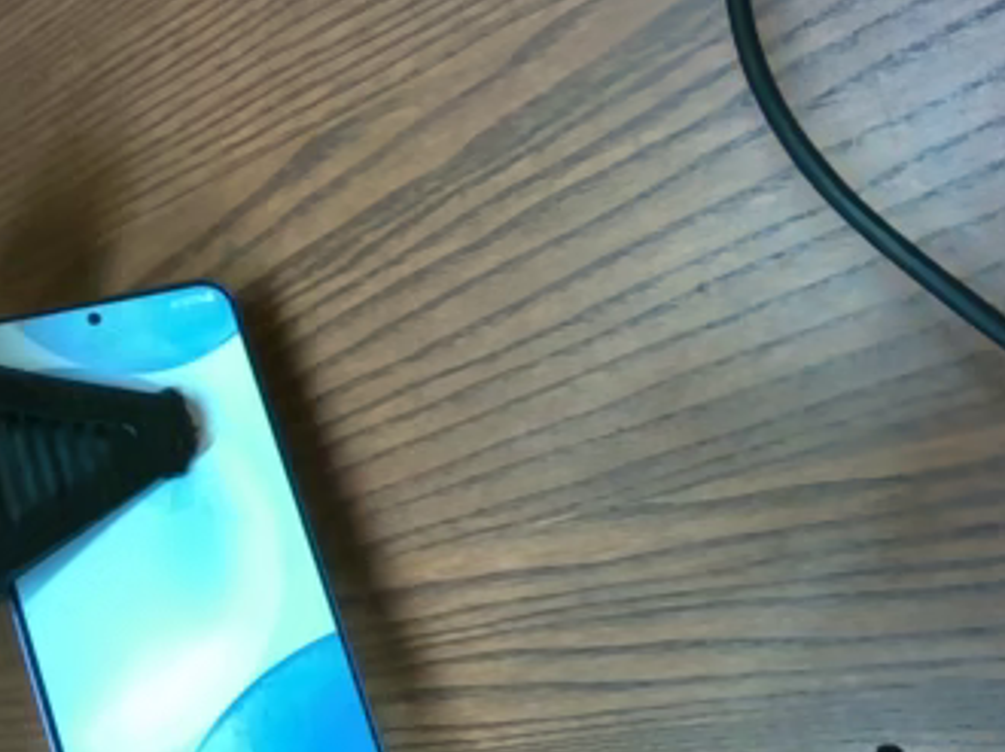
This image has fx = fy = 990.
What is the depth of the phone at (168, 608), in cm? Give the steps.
Actual span ≈ 7.3 cm
Endpoints: (26, 655), (319, 560)
Apparent span = √((319 - 26)² + (655 - 560)²) = 308 px
Distance = focal length × actual span / apparent span = 990 × 7.3 / 308 = 23.5 cm
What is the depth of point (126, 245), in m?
0.314
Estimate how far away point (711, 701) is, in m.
0.247
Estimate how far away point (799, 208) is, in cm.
22.0
